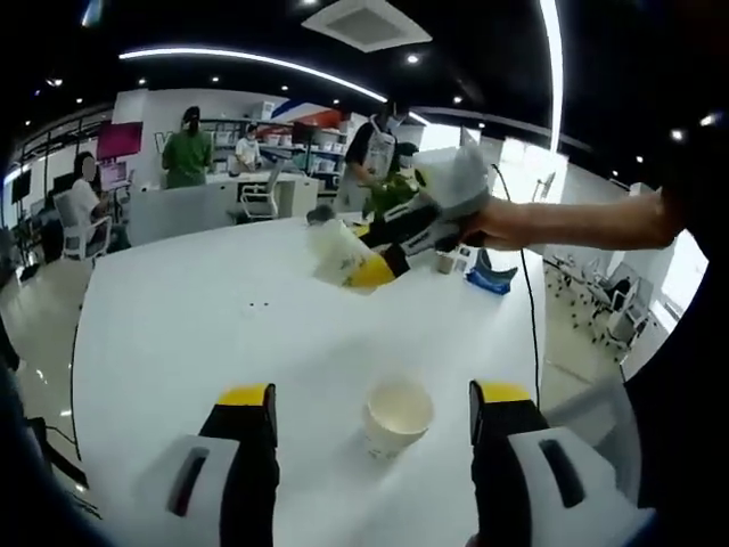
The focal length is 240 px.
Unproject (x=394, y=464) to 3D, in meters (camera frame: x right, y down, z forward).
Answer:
(0.033, 0.256, 0.248)

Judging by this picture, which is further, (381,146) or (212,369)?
(381,146)

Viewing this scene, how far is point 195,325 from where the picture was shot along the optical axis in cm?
39.4

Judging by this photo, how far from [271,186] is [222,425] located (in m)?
2.513

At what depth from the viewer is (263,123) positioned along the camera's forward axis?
4.206 meters

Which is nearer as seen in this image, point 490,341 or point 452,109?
point 490,341

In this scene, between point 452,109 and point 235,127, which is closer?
point 235,127

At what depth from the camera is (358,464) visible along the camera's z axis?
242 mm

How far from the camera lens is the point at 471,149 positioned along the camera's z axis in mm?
198

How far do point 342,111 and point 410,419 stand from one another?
22.017ft

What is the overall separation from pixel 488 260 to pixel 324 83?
542.8cm

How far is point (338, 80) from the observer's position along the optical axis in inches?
126.23

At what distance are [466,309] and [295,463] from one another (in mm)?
585

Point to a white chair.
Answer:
(66, 204)

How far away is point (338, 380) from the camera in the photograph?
1.225 ft

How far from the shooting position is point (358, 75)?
11.346 feet

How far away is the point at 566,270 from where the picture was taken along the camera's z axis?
3.207m

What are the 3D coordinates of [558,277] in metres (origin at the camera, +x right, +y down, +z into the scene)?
(3.934, 0.086, 3.912)
